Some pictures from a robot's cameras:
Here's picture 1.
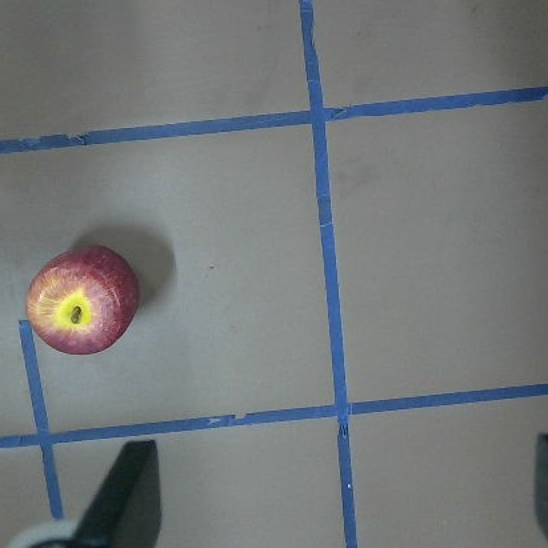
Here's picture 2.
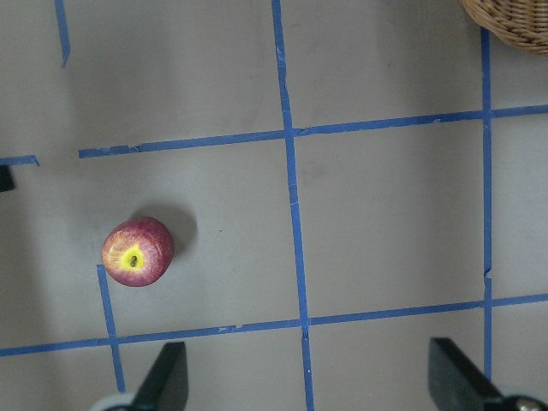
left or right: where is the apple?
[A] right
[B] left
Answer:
[B] left
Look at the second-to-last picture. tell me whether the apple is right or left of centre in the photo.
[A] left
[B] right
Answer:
[A] left
